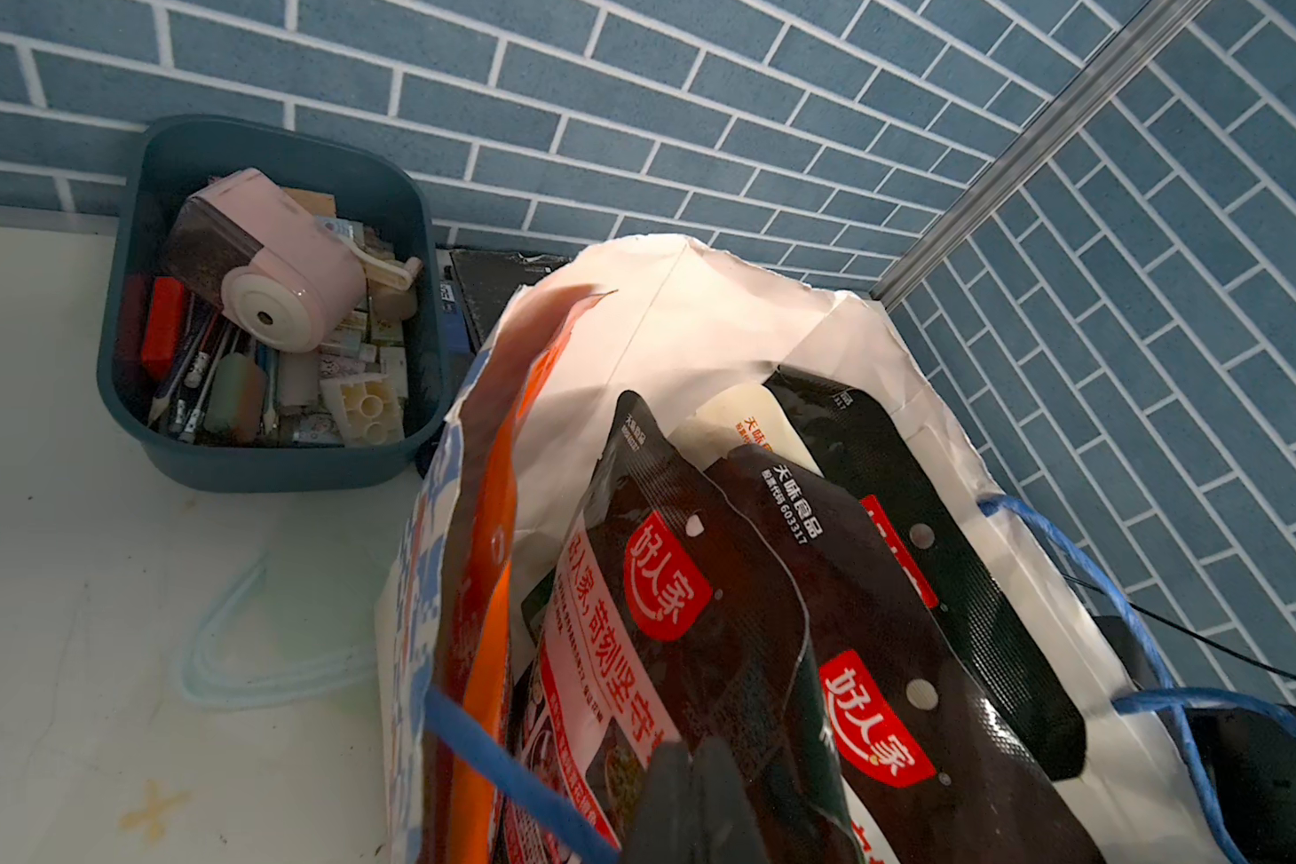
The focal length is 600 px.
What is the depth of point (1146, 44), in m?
0.629
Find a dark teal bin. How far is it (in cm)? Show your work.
Location: (197, 149)
Edges: (259, 491), (308, 137)
Apparent span = sqrt((308 - 259)^2 + (491 - 137)^2) = 357 px
Physical span ≈ 23.7 cm
Distance from the camera = focal length * physical span / apparent span = 600 * 23.7 / 357 = 39.8 cm
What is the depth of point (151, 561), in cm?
31.6
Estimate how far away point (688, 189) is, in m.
0.599
